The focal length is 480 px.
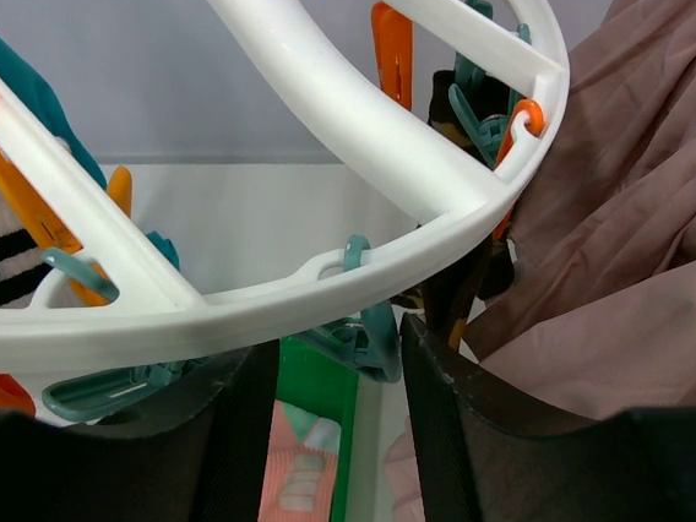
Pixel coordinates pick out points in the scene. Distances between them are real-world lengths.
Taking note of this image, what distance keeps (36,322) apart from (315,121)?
0.09m

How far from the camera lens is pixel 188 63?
65.8cm

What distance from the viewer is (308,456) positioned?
0.48 m

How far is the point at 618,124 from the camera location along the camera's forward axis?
23.1 cm

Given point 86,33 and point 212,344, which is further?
point 86,33

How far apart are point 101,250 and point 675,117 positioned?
0.716 ft

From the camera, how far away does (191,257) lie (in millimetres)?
673

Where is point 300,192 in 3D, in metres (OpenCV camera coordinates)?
(-0.071, -0.103, 0.722)

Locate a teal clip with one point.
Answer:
[370,332]

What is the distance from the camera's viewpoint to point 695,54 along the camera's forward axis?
0.623 feet

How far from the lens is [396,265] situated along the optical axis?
0.11 meters

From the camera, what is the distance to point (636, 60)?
22.1cm

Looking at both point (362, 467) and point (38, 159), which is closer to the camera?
point (38, 159)

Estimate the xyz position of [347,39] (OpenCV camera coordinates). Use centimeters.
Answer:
(-0.1, -28.2, 60.8)

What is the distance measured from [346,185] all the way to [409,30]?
500 mm

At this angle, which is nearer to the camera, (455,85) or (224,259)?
(455,85)

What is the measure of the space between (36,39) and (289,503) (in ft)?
2.24

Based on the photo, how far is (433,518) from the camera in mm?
94
